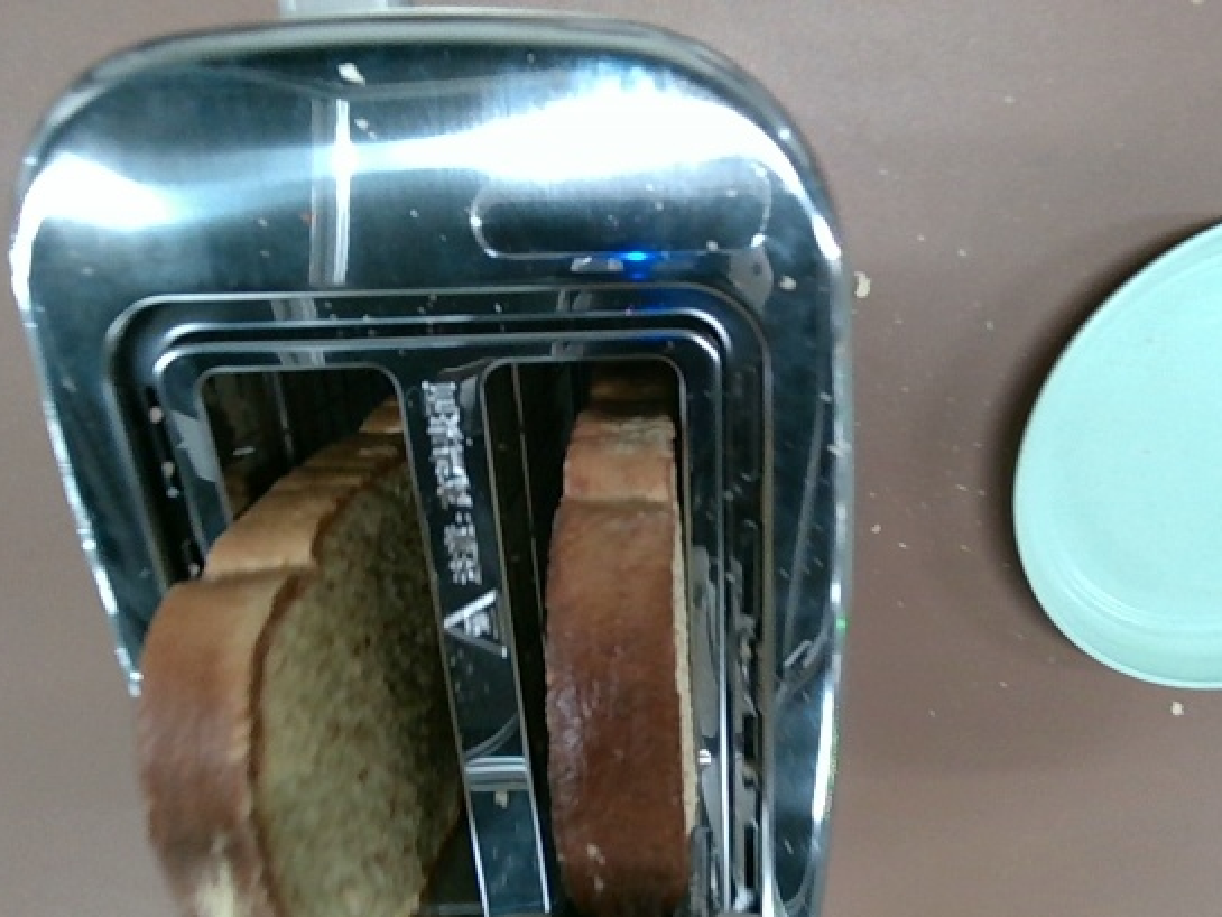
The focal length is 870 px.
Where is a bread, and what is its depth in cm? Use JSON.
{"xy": [617, 693], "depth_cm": 12.1}
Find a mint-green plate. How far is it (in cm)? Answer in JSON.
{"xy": [1211, 480], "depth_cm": 35.9}
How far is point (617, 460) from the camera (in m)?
0.142
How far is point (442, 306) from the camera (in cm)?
15.0
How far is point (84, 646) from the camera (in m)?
0.381
